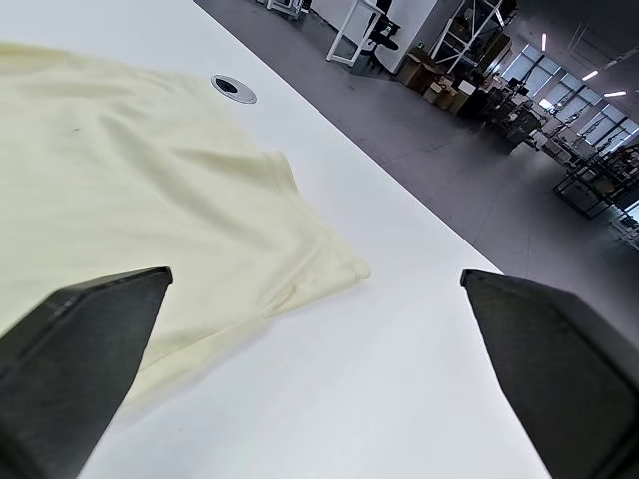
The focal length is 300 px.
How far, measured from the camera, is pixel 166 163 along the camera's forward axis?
0.25 metres

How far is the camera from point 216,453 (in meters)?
0.14

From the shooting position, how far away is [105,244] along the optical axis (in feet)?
0.60

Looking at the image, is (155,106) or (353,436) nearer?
(353,436)

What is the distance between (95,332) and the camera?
0.06 m

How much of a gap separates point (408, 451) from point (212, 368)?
0.428 ft

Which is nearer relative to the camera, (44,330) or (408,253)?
(44,330)

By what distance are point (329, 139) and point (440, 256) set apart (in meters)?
0.23

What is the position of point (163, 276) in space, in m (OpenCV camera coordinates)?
(-0.049, 0.006, 0.095)

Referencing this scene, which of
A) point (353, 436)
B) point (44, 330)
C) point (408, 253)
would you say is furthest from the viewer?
point (408, 253)

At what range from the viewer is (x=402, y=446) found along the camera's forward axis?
0.19m

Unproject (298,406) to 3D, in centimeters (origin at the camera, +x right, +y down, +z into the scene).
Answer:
(-1.2, 8.6, 17.4)

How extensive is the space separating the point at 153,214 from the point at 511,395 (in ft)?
0.74

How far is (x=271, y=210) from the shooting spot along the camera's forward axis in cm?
27.6

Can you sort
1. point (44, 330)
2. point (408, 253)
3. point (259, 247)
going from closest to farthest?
point (44, 330)
point (259, 247)
point (408, 253)

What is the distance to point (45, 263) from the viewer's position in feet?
0.53

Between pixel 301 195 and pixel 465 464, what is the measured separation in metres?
0.26

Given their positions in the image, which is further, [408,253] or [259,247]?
[408,253]

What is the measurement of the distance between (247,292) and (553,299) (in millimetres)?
175

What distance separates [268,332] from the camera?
0.642ft

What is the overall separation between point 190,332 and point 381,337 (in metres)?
0.14

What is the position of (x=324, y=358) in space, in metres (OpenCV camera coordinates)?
(0.004, 0.069, 0.203)

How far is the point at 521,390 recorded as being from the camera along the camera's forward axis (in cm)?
7.0
